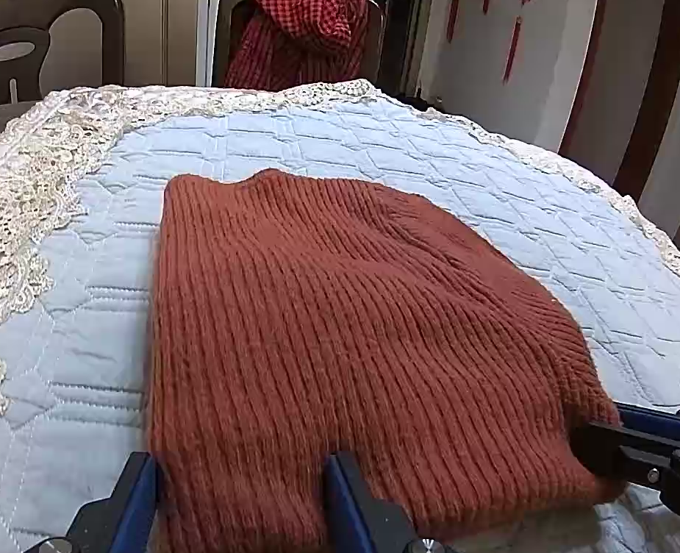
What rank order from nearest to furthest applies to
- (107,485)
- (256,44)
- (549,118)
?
(107,485) < (256,44) < (549,118)

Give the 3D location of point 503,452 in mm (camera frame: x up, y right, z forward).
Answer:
(-53, 55, 131)

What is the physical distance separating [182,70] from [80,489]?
106.9 centimetres

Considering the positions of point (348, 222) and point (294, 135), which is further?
point (294, 135)

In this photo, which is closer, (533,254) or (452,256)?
(452,256)

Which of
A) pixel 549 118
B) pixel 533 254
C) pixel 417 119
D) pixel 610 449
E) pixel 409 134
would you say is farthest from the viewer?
pixel 549 118

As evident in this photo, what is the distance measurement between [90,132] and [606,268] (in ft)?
1.57

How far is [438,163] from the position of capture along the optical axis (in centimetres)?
42.1

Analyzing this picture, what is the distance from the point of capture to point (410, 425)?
13.1 centimetres

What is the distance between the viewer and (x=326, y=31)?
0.90 m

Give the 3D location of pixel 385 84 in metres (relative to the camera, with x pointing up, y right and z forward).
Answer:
(1.682, 0.466, 3.729)

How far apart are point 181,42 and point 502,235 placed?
931mm

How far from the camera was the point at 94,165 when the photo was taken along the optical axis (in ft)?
0.95

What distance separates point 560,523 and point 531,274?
7.29 inches

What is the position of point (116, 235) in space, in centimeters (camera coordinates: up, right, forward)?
(2.6, -12.2, 22.9)

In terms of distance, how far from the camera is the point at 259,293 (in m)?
0.16

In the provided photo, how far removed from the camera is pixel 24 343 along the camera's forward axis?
0.507 feet

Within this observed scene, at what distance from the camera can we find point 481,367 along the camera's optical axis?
15.4 centimetres

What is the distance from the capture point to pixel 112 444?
0.13 m

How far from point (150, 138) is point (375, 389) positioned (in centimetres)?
31.7

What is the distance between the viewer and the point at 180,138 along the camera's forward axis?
364 millimetres

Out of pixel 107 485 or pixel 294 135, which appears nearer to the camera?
pixel 107 485

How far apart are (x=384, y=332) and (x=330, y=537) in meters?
0.07
